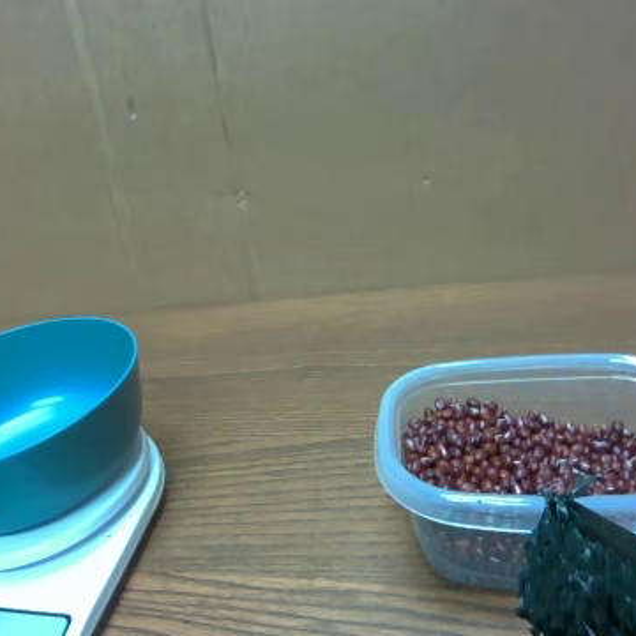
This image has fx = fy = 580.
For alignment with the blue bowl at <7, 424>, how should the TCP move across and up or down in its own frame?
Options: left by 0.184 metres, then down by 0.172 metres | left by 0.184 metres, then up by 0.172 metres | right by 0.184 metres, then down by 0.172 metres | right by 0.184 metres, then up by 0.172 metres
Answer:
left by 0.184 metres, then down by 0.172 metres
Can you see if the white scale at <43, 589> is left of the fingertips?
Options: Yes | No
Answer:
Yes
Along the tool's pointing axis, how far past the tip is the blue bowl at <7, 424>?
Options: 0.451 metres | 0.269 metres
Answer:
0.269 metres
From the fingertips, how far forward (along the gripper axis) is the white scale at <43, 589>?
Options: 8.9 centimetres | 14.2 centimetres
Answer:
14.2 centimetres
